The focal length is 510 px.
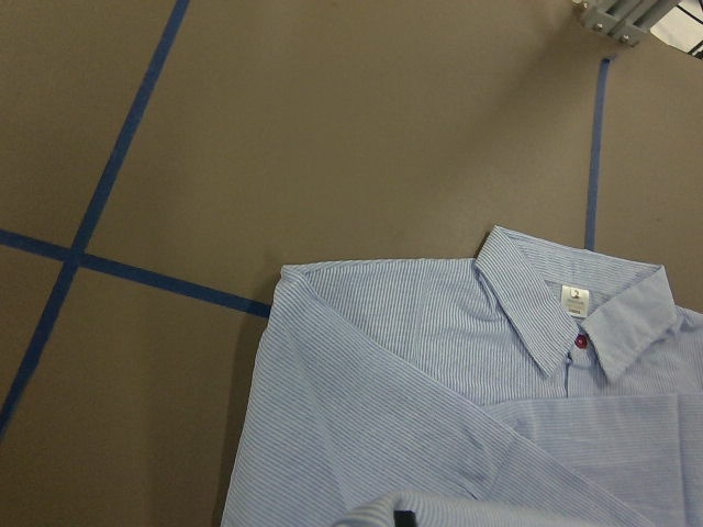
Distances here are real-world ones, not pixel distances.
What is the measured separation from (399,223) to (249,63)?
0.596 feet

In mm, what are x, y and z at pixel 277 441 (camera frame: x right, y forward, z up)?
(-50, 341, -117)

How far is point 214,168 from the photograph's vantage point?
1.290 ft

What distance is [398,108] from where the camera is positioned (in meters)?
0.447

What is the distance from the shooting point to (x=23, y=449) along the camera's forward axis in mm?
316

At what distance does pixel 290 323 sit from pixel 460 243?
0.161m

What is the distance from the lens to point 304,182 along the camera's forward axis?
0.408 m

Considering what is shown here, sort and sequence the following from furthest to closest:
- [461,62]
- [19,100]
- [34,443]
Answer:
[461,62]
[19,100]
[34,443]

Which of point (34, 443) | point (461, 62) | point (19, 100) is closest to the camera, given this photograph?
point (34, 443)

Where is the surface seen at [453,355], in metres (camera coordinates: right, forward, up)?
(0.079, 0.399, -0.069)

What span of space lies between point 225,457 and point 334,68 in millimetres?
323

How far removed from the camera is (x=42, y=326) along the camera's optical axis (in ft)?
1.104

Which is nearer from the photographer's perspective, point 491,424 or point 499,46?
point 491,424

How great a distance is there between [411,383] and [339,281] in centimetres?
9.4

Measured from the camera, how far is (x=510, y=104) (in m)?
0.479

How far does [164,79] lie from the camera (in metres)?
0.402

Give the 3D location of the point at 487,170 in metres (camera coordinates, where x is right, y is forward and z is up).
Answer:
(0.120, 0.454, 0.085)

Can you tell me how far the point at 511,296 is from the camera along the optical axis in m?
0.420

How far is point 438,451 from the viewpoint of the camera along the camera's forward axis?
14.58 inches

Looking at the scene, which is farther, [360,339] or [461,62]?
[461,62]

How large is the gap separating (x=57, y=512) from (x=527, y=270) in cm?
37.8

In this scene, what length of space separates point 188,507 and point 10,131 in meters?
0.291

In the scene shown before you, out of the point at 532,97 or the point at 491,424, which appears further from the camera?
the point at 532,97
